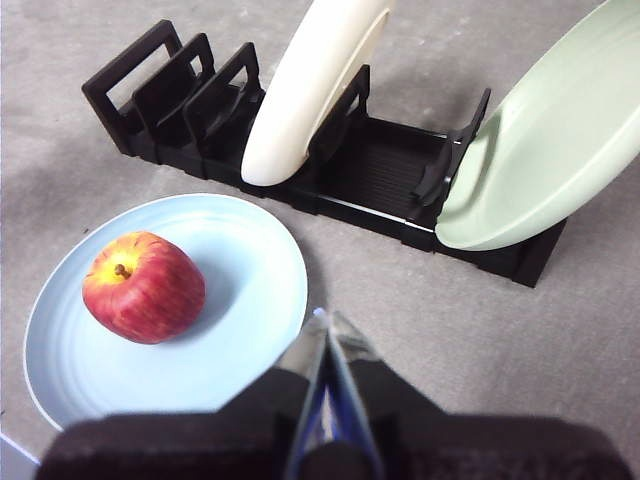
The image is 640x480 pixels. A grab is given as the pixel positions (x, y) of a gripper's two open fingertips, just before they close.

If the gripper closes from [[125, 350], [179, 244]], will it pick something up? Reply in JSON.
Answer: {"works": true}

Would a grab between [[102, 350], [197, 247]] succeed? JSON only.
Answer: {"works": true}

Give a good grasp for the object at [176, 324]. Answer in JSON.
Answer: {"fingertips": [[88, 337], [201, 250]]}

